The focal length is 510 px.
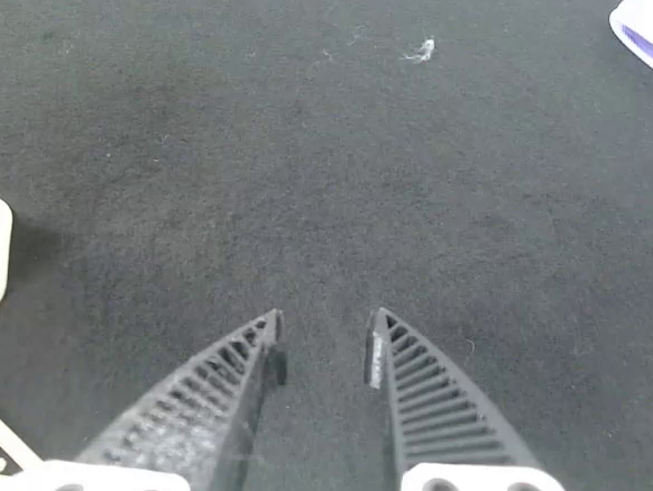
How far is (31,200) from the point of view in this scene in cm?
24.8

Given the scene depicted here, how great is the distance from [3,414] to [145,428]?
149 mm

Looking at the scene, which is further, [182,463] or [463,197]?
[463,197]

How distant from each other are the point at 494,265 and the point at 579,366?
0.050 m

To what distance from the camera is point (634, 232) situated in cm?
22.9

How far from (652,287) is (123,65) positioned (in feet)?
0.942

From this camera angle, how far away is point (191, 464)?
83mm

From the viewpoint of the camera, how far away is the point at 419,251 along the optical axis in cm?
22.5

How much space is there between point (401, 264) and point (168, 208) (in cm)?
11.3

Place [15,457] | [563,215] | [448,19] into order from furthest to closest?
[448,19], [563,215], [15,457]

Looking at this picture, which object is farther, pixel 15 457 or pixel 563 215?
pixel 563 215

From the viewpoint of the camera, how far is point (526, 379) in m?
0.198

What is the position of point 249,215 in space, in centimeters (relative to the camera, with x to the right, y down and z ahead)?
(-3.6, -1.4, 23.7)

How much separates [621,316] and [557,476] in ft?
0.233

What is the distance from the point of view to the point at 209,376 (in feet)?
0.334

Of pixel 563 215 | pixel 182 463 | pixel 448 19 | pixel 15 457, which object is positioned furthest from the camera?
pixel 448 19

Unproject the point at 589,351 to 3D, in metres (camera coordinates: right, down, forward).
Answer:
(0.103, 0.041, 0.203)

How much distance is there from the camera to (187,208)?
24.1cm

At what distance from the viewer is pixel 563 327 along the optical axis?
0.681ft

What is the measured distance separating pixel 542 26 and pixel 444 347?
203mm

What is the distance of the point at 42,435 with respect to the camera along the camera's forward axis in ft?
0.636

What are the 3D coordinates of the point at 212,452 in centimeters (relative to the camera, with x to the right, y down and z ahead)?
(-1.9, 3.5, 8.6)
